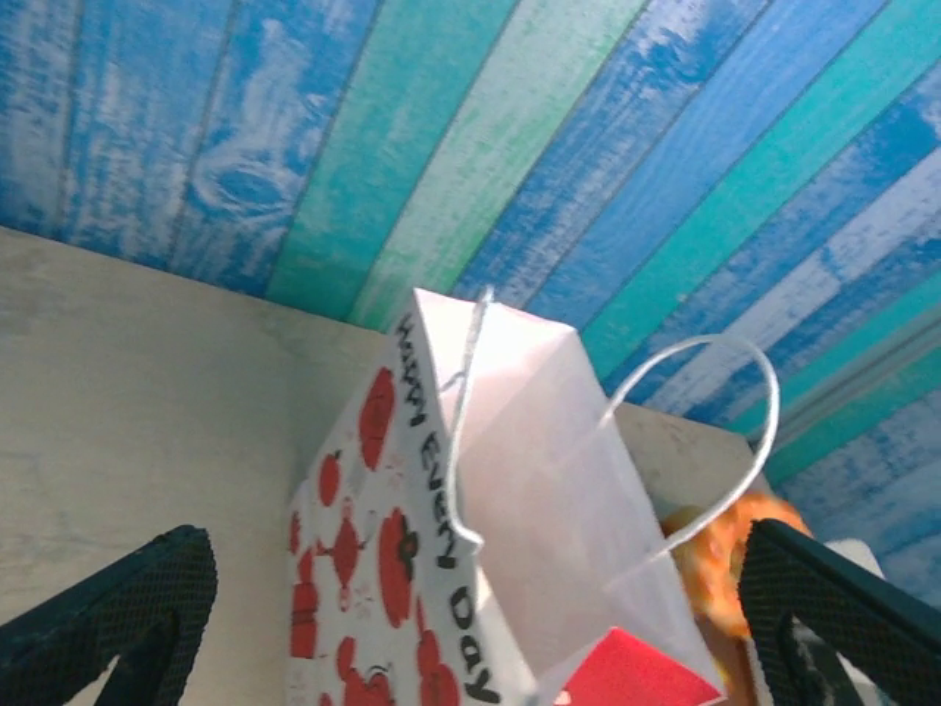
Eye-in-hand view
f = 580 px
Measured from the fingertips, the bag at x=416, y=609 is 0.180 metres away.
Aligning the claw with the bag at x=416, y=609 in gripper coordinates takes 0.026 metres left and 0.144 metres down.
